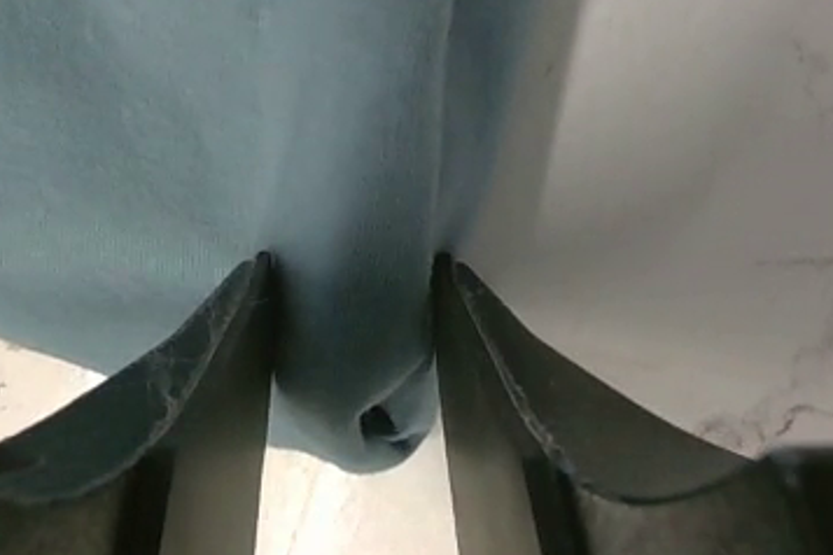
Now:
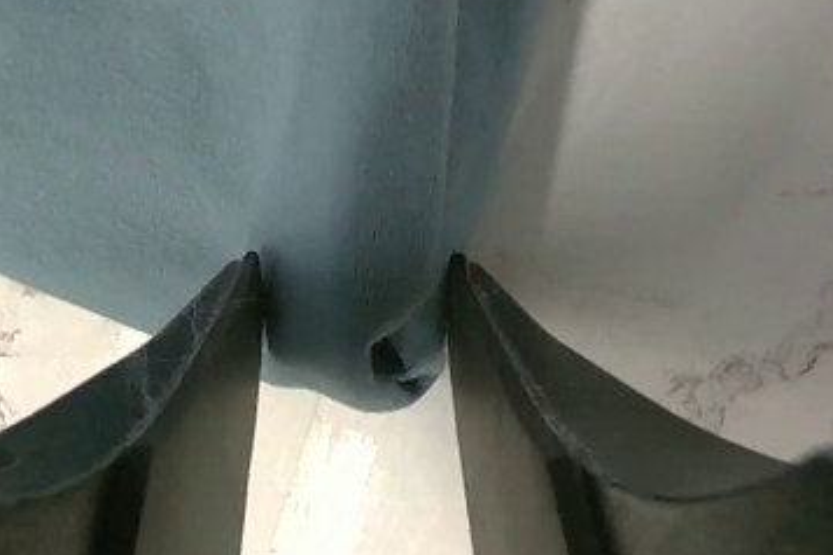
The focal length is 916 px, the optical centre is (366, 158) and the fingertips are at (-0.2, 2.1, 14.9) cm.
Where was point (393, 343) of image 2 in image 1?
[384, 409]
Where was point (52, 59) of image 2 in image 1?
[40, 130]
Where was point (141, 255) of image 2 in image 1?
[138, 311]
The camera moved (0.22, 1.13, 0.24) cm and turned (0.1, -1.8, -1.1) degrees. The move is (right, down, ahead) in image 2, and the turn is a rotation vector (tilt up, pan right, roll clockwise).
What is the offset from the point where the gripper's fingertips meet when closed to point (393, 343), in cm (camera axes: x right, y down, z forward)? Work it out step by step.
In image 1: (384, 409)
Lens distortion: small
With the camera's turn undone = (384, 409) rotated by (-0.1, 1.8, 1.1) degrees = (408, 412)
Parallax in y = 412 - 343 = 69 px
Pixels from centre = 412 - 158 = 254 px
Depth = (focal length * move down - pixels from centre * move ahead) / parallax = (916 * 1.13 - 254 * 0.24) / 69 = (1035.08 - 60.96) / 69 = 974.12 / 69 = 14.1 cm
Right of the camera = (x - centre x) * depth / focal length = (393 - 366) * 14.1 / 916 = 0.4 cm
Down from the camera = (y - centre y) * depth / focal length = (343 - 158) * 14.1 / 916 = 2.8 cm
Offset = (right, down, depth) - fingertips = (0.4, 2.8, 14.1) - (-0.2, 2.1, 14.9) = (0.6, 0.7, -0.8) cm
Between the fingers? yes
